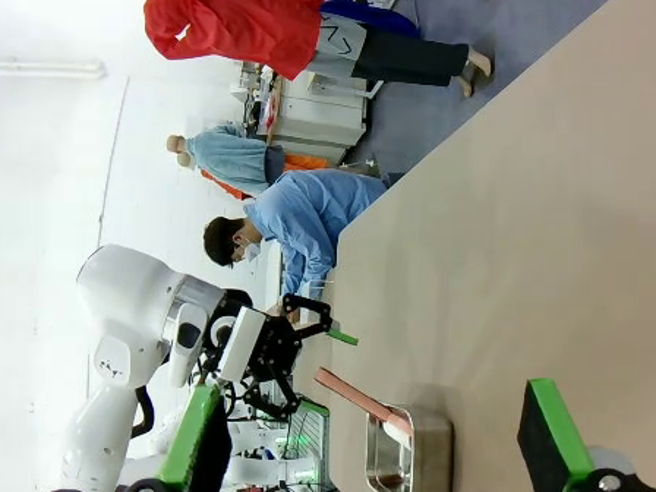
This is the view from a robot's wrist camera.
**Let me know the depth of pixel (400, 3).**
3.778 m.

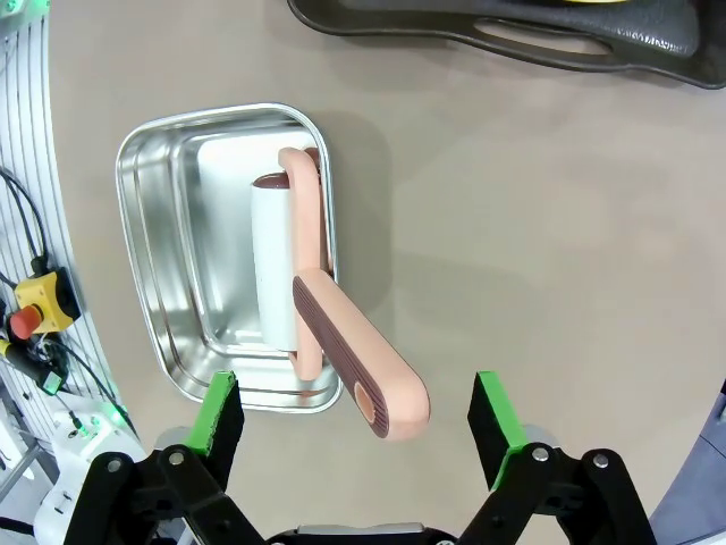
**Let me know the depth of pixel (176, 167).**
0.250 m.

